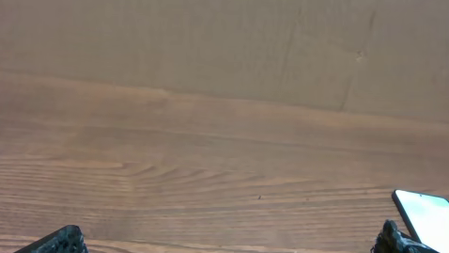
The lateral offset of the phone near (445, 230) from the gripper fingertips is 0.251 meters to the right.
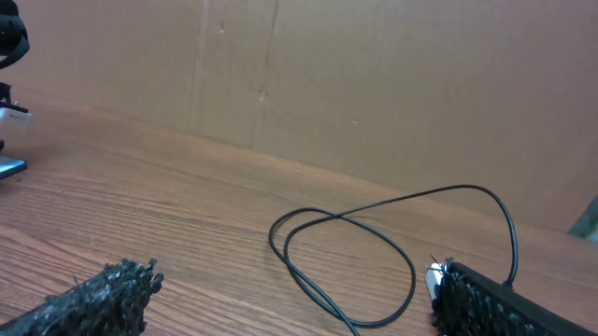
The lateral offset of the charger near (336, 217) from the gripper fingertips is 0.062 meters to the right.
